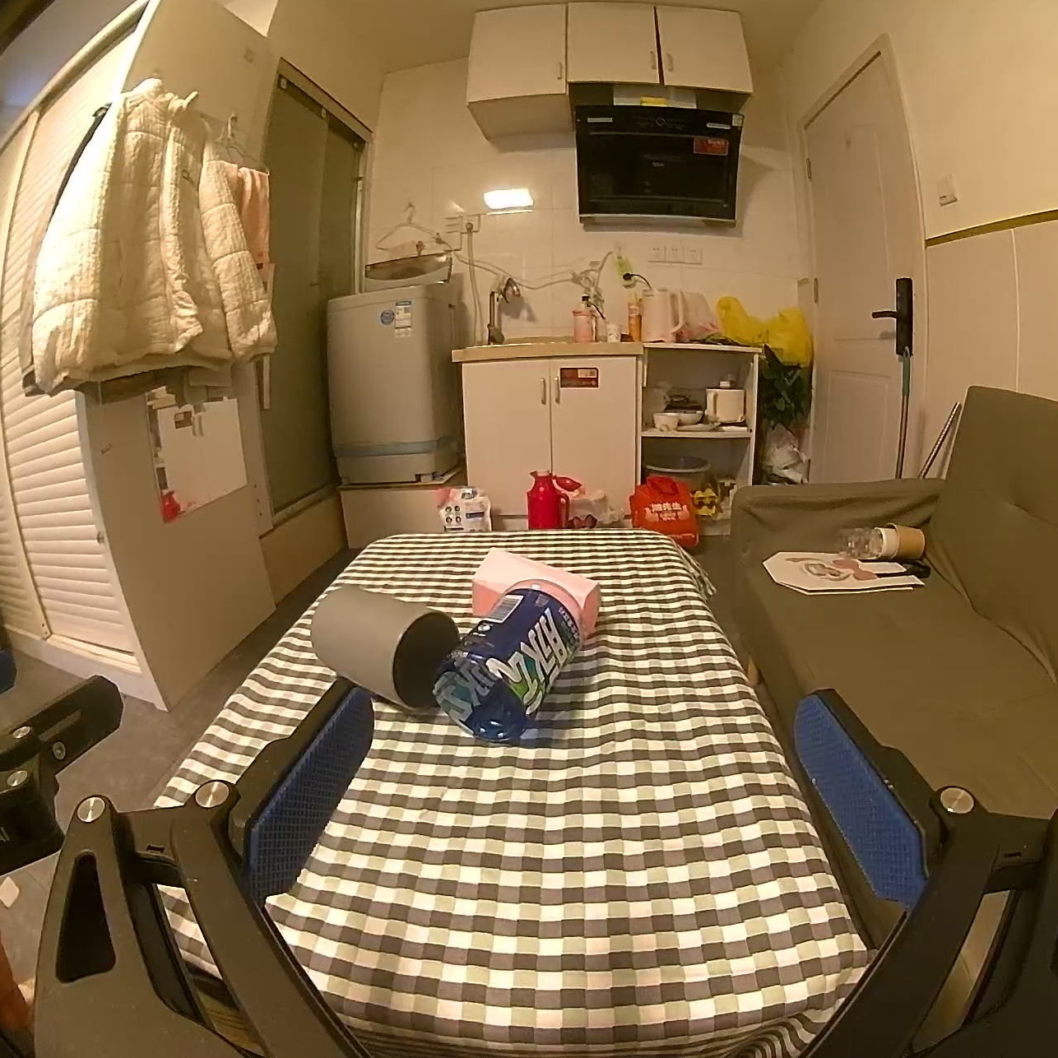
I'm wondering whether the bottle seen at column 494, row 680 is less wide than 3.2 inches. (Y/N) Y
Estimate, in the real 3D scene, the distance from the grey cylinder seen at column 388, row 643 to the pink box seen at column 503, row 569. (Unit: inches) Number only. 5.0
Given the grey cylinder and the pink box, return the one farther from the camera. pink box
